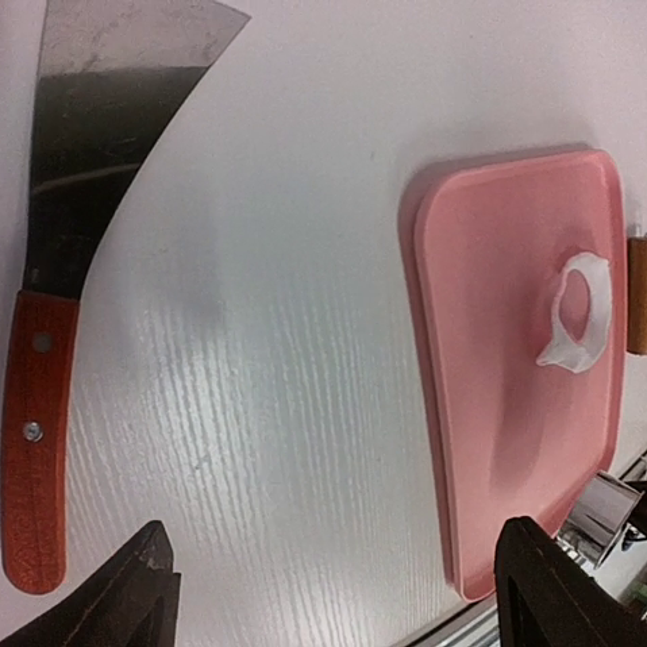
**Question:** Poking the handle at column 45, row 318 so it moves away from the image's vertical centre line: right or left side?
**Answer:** right

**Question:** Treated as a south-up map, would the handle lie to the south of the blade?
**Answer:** no

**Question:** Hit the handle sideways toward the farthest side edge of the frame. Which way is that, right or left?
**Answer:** right

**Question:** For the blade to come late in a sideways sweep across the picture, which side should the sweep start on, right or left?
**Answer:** right

